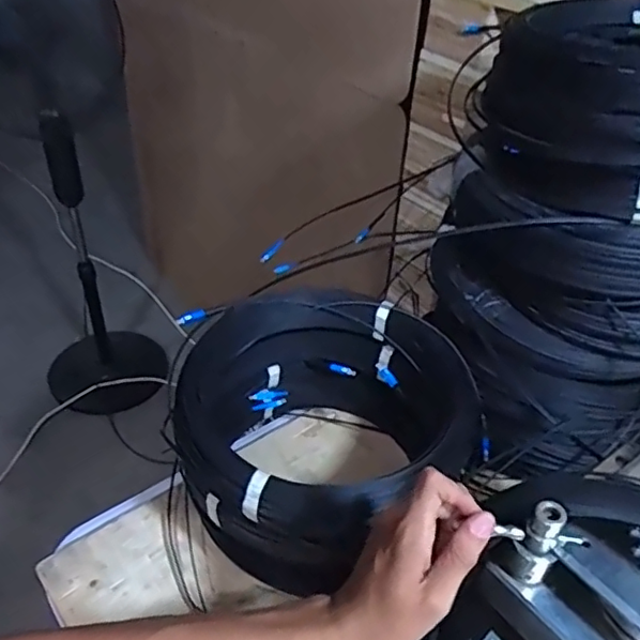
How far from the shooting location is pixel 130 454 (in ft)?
5.790

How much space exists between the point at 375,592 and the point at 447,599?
4.8 cm

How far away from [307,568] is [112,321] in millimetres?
1937

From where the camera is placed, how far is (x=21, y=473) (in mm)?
1669

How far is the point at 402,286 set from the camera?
130.7 centimetres

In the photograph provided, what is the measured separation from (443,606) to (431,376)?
1.102 feet

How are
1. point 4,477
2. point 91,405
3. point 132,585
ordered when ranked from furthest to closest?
point 91,405, point 4,477, point 132,585

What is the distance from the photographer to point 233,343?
2.421ft

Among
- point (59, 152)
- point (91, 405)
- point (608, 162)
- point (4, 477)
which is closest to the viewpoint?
point (608, 162)

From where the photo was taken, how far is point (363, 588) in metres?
0.413

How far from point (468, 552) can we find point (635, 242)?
14.31 inches

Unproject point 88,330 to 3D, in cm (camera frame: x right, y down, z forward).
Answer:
(-80.2, 3.7, 212.6)

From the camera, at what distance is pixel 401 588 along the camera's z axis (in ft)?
1.298

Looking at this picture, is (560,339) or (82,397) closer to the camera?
(560,339)

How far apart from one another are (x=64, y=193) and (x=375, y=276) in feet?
2.740

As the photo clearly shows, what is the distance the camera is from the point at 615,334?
25.35 inches

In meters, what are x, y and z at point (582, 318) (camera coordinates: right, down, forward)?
(0.273, -0.001, 0.657)

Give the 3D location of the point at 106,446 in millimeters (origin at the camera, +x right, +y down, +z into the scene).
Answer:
(-634, 377, 1798)

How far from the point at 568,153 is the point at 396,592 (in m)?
0.437

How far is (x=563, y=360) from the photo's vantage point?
26.89 inches

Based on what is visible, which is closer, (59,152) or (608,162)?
(608,162)

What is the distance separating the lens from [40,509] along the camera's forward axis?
5.412 ft
